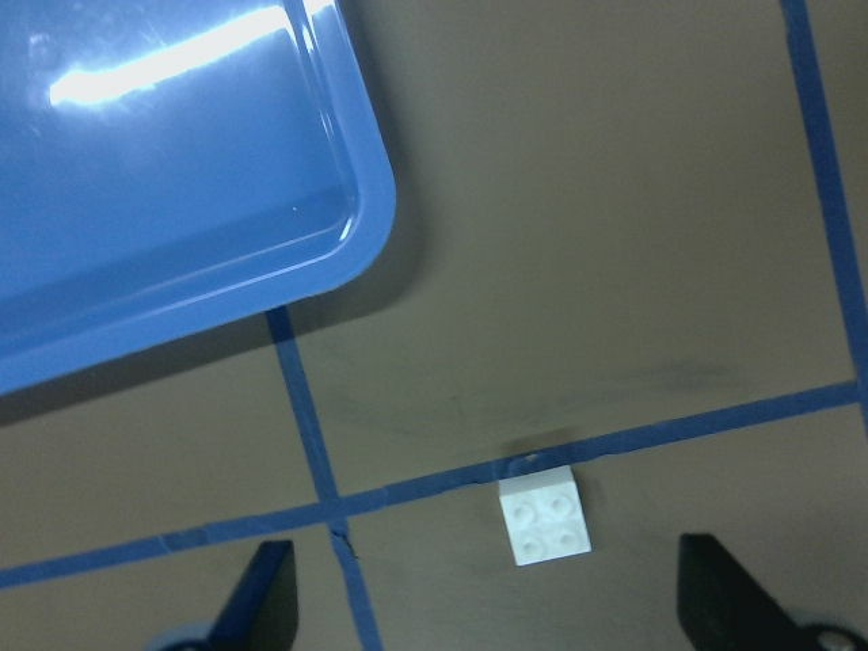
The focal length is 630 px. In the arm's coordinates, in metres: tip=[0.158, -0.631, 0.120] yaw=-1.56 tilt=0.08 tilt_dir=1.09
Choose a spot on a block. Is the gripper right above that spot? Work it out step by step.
Block: pixel (540, 502)
Where the gripper would land: (484, 434)
Offset right in the image ~ 0.024 m
Offset up in the image ~ -0.024 m
Image right, in the arm's axes = (cos(yaw), sin(yaw)) = (cos(-1.56), sin(-1.56)) = (0.011, -1.000)
Image up, in the arm's axes = (-sin(yaw), cos(yaw)) = (1.000, 0.011)
Move = offset right * image right + offset up * image up = 0.024 * (0.011, -1.000) + (-0.024) * (1.000, 0.011) = (-0.024, -0.024) m
Target = tip + move = (0.158, -0.631) + (-0.024, -0.024) = (0.134, -0.655) m
Distance to move = sqrt((-0.024)**2 + (-0.024)**2) = 0.034 m
Lined up (within 0.02 m)? 0.034 >= 0.02, so no
